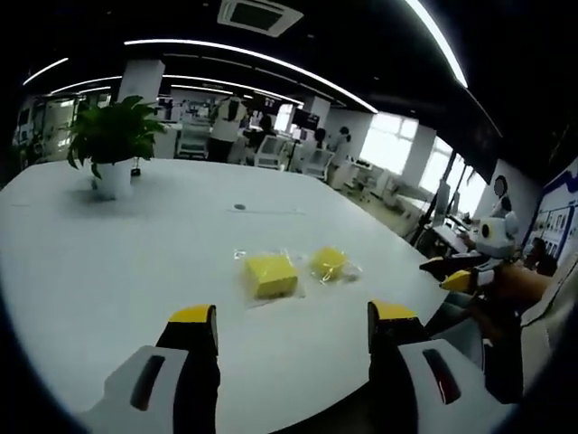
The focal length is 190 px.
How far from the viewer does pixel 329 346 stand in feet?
0.873

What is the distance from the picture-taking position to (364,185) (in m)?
4.528

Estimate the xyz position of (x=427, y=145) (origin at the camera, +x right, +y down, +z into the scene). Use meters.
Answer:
(3.518, -1.865, 3.803)

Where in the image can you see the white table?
[108,261]

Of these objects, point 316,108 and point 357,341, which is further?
point 316,108

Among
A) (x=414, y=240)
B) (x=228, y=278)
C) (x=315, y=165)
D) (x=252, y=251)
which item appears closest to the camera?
(x=228, y=278)

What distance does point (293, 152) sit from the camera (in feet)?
12.606

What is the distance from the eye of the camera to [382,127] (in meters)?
4.860

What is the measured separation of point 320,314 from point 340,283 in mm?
119

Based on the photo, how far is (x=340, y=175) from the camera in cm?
426.5

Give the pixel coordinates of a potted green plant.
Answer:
(113,141)

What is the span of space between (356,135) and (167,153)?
5428mm

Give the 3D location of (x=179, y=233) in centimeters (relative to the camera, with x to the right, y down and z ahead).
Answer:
(-27.9, 4.2, 41.2)

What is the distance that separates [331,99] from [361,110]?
1.171 metres

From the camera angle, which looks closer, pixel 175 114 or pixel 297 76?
pixel 175 114

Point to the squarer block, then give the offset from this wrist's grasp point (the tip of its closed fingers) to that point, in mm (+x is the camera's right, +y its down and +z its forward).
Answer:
(271, 275), offset (-36, 56, 214)

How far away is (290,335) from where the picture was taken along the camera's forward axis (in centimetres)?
27.2

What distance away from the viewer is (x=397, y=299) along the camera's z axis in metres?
0.413

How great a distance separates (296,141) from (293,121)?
426 millimetres

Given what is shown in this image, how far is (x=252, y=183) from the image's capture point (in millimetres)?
885
